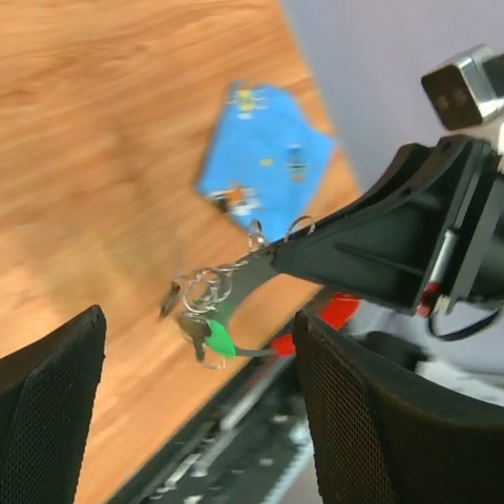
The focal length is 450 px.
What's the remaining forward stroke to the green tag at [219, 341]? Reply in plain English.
The approach-axis offset between the TCP and the green tag at [219, 341] is 6.5 cm.
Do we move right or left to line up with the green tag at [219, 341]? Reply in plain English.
To grasp the green tag at [219, 341], the jaws have to slide right.
